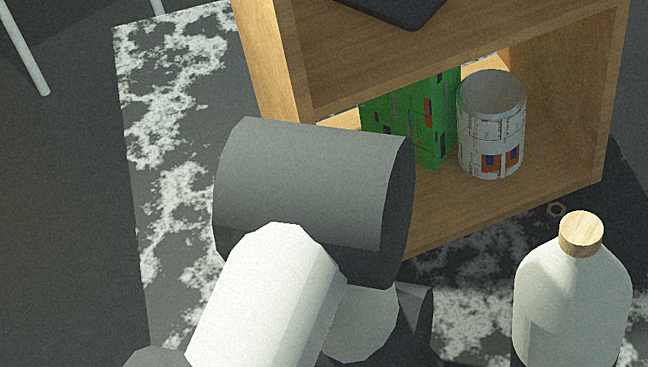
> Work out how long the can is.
125 mm.
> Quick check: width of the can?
71 mm.
